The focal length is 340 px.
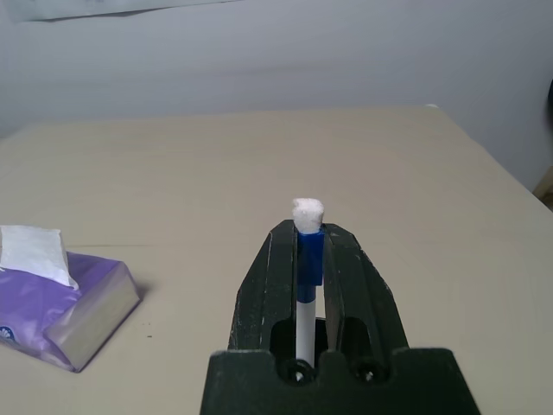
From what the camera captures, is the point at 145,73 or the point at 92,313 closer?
the point at 92,313

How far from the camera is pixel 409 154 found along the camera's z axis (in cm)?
68.9

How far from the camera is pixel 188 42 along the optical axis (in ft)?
4.281

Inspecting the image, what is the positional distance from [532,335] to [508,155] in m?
1.438

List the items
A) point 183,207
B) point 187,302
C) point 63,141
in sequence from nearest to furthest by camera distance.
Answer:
1. point 187,302
2. point 183,207
3. point 63,141

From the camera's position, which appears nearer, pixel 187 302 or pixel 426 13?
pixel 187 302

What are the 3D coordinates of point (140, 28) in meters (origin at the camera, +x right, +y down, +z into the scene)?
(-0.502, -0.668, 1.289)

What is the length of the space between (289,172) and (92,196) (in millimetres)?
370

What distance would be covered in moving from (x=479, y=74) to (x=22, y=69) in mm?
1837

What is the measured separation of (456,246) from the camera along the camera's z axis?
0.434 meters

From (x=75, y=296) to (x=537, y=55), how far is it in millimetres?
1636

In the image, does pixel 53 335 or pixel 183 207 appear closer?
pixel 53 335

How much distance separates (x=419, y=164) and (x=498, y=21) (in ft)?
3.168

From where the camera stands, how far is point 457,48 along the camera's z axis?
1.267 metres

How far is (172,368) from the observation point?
12.41 inches

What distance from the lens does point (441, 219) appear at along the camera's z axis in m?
0.488

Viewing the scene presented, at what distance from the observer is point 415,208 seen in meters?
0.516

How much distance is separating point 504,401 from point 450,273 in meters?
0.149

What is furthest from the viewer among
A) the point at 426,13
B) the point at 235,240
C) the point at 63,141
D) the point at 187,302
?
the point at 426,13

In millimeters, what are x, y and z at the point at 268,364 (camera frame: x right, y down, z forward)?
(-1, 29, 62)

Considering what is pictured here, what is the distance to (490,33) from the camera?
1236mm

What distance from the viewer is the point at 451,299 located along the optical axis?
360 mm

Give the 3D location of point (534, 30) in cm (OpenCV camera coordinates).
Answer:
(94.2, -62.4, 122.7)
